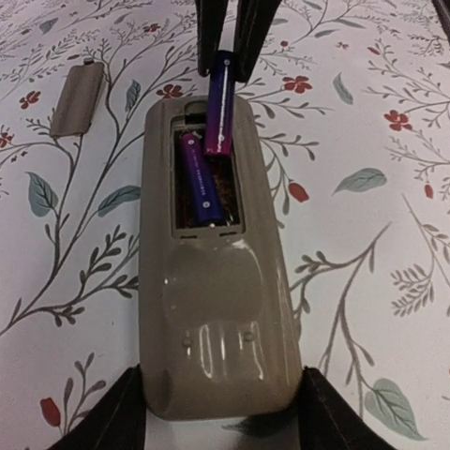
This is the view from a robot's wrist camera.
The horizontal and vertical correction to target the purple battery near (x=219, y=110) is 1 millimetre left and 75 millimetres up.
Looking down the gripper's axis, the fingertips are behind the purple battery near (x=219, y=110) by 56 millimetres.
